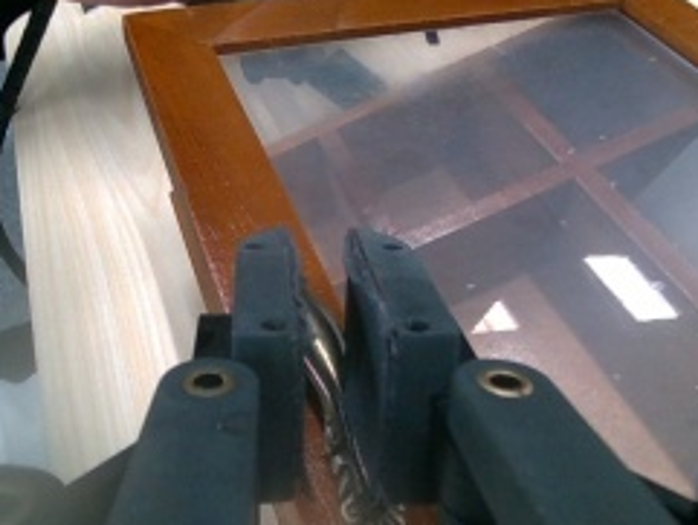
Find the small ornate metal handle. Give the pixel, then the depth in inches.
(343, 430), 4.0 inches
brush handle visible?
No.
At what distance from the camera does point (632, 332) appear? Answer in a sentence.
The depth of point (632, 332) is 6.9 inches.
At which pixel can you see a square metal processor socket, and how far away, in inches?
I can't find the square metal processor socket in this picture.
